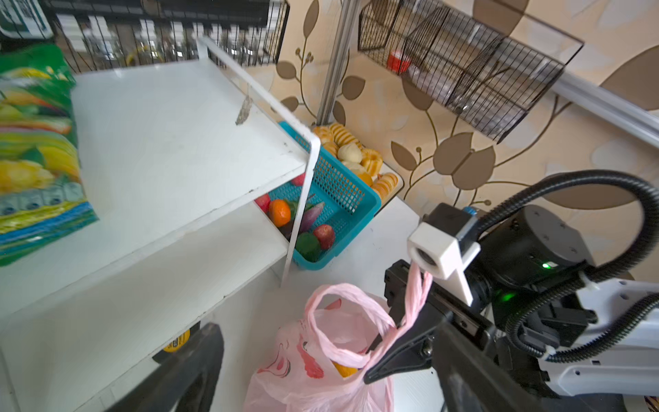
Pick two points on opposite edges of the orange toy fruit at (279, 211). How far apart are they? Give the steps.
True size ≈ 5.8 cm
Edge pixels: (277, 199), (282, 225)
Size in the image = sqrt((282 - 277)^2 + (225 - 199)^2) = 26 px
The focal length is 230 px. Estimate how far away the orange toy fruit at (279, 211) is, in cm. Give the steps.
Depth = focal length * true size / size in the image = 230 * 5.8 / 26 = 51.3 cm
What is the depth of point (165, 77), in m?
0.25
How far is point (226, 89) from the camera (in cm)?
26.3
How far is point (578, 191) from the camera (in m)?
0.49
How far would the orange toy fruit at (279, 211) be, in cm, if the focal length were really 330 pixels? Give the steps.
Depth = focal length * true size / size in the image = 330 * 5.8 / 26 = 73.6 cm
